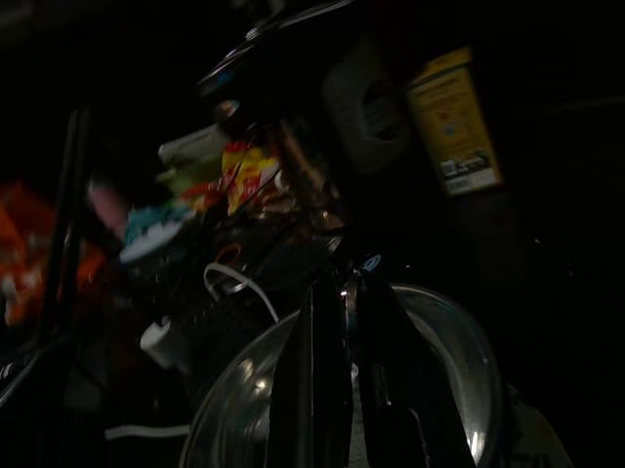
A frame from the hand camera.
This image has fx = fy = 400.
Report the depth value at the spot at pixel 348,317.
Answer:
Roughly 8.6 cm from the viewpoint.
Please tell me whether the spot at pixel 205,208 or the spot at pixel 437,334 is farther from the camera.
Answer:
The spot at pixel 205,208, I'd say.
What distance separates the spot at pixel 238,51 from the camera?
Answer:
I'd estimate 37.1 cm.
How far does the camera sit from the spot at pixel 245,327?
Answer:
Its depth is about 39.7 cm.
